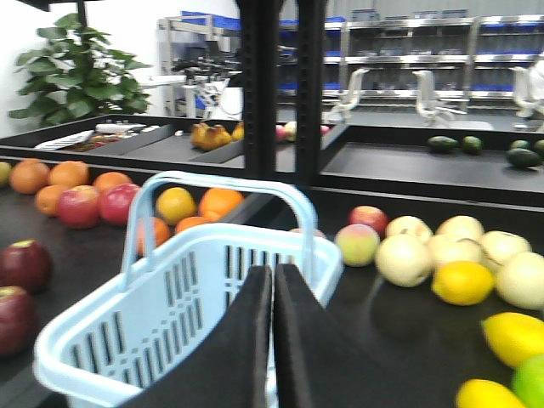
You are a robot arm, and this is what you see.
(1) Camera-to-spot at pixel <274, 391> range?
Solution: Looking through the camera, the spot at pixel <274, 391> is about 11.5 inches away.
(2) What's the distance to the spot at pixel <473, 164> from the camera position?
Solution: The camera sees the spot at pixel <473, 164> at a depth of 52.1 inches.
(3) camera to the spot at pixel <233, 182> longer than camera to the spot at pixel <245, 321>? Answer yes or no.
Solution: yes
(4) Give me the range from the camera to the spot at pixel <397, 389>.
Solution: The spot at pixel <397, 389> is at a depth of 2.5 inches.
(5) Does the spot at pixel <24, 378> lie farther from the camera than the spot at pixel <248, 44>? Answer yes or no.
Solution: no
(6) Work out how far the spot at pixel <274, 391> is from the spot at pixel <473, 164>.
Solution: Measured point to point, the spot at pixel <274, 391> and the spot at pixel <473, 164> are 48.4 inches apart.
